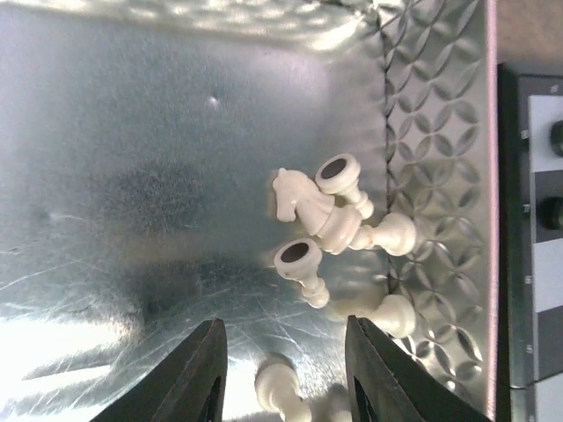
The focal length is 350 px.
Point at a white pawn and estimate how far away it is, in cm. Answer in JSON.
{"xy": [297, 259], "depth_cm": 11.1}
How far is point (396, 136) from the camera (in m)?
0.130
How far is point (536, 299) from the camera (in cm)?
15.4
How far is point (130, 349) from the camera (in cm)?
10.5
